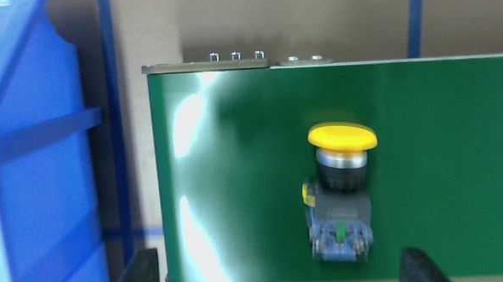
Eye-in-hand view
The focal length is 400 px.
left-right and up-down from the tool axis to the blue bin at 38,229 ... Left 14.5 centimetres; down 2.3 centimetres
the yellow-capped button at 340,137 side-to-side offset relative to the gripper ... Right 4.1 centimetres
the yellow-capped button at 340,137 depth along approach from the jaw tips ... 9.0 centimetres
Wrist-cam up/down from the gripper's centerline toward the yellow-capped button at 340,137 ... Up
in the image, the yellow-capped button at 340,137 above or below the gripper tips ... Above
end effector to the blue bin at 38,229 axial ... 8.0 centimetres
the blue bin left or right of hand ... Left
